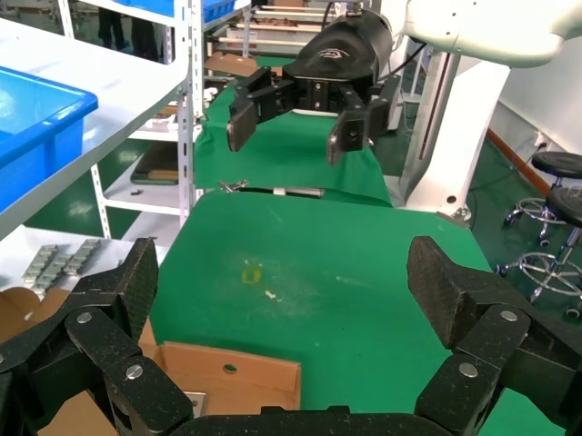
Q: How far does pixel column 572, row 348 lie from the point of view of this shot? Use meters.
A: about 0.10m
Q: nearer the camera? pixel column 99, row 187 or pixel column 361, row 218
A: pixel column 361, row 218
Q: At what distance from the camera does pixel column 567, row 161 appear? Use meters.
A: about 2.23m
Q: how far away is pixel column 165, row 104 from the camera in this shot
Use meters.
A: about 0.60m
